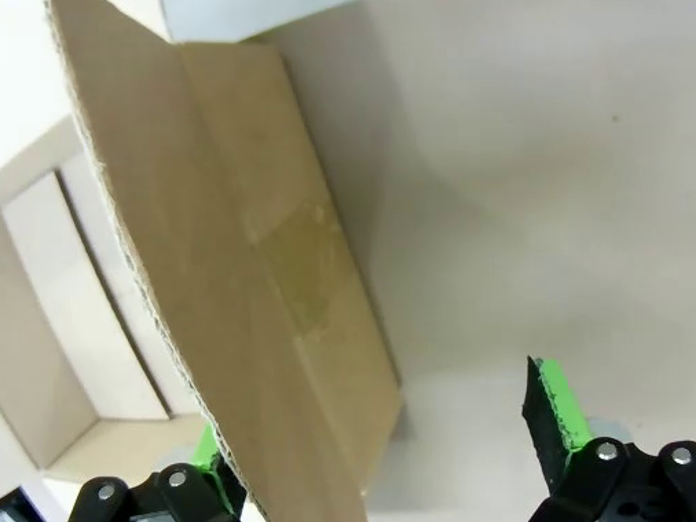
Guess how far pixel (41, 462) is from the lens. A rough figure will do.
Roughly 40 cm from the viewpoint.

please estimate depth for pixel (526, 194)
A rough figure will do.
It's roughly 27 cm from the lens.

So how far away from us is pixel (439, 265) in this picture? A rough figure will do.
It's roughly 30 cm from the lens.

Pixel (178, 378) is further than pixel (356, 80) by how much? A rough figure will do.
13 cm farther.

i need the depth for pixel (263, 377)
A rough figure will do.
Around 16 cm.

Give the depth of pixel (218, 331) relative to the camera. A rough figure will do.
About 14 cm from the camera.

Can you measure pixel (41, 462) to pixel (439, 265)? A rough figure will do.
Estimated: 42 cm.

